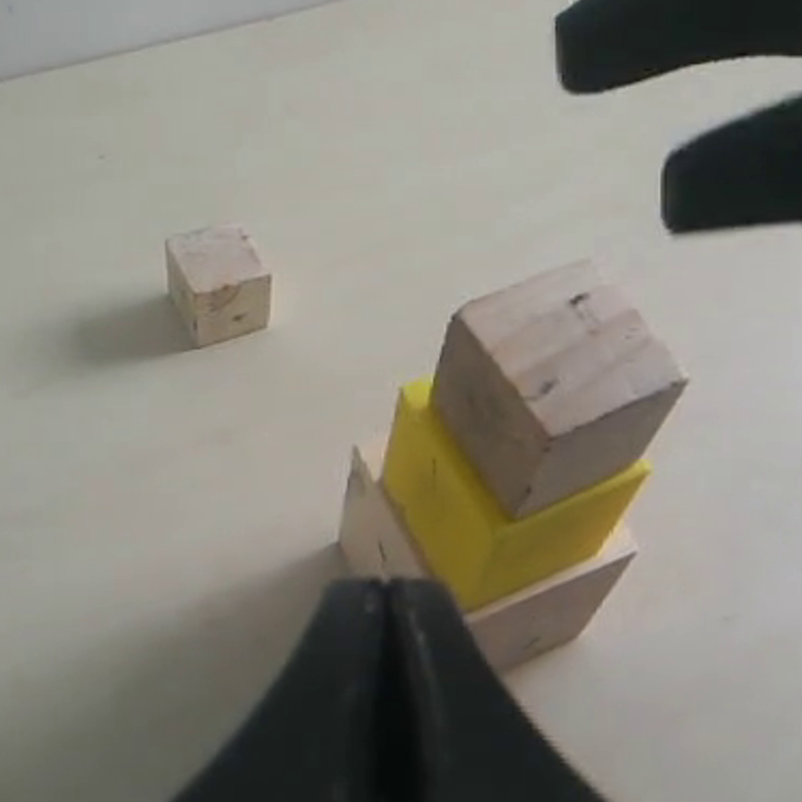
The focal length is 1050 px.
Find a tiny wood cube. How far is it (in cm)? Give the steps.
Location: (217, 284)
Edge pixels: (205, 231), (236, 338)
Span in pixels = √((236 − 205)² + (338 − 231)²) = 111 px
Physical span ≈ 5.4 cm
Depth = focal length × physical span ÷ span in pixels = 1050 × 5.4 ÷ 111 = 51.1 cm
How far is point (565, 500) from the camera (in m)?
0.325
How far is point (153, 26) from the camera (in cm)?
63.8
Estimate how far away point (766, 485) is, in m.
0.507
